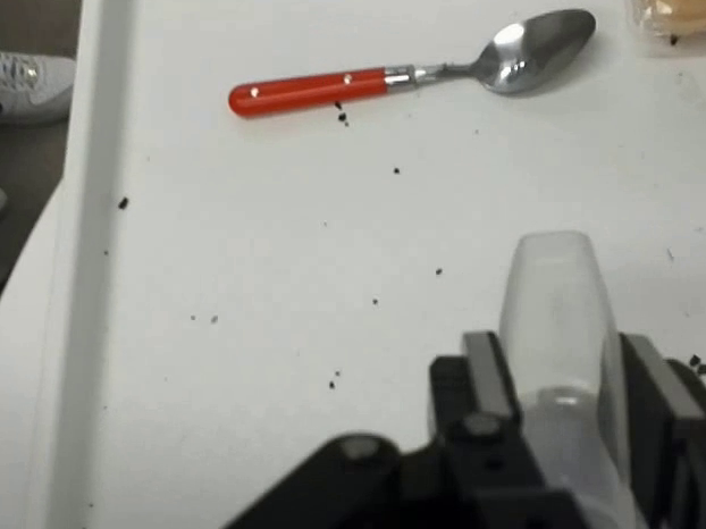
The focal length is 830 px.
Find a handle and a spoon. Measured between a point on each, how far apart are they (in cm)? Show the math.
Handle: at (295, 93), depth ~ 43.6 cm
Spoon: at (532, 48), depth ~ 41.4 cm
Offset across the image ~ 12.2 cm
Depth offset = 43.6 - 41.4 = 2.2 cm
Straight-line distance = sqrt(offset across the image**2 + depth offset**2) = sqrt(12.2**2 + 2.2**2) = 12.4 cm
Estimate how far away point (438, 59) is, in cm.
44.0
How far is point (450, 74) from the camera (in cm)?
43.3
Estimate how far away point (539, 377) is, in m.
0.16
